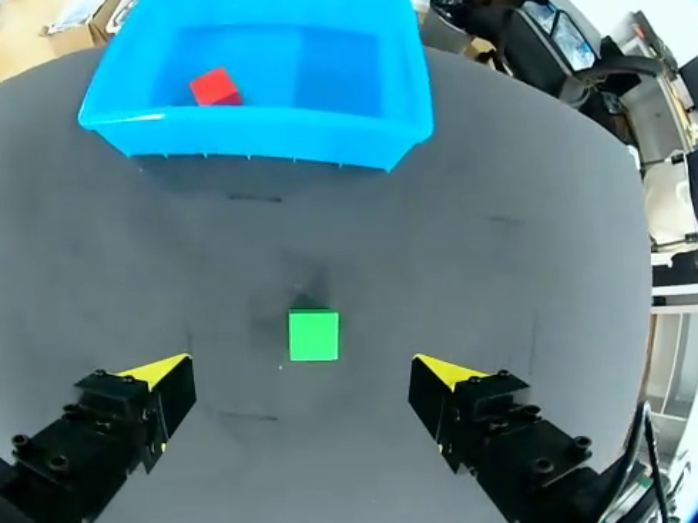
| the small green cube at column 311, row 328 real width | 2.8 cm. |
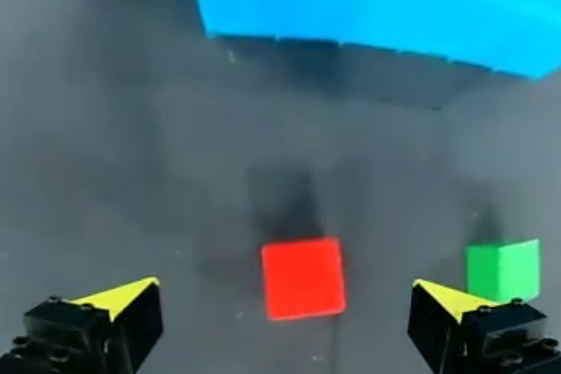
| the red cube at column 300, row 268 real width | 3.0 cm. |
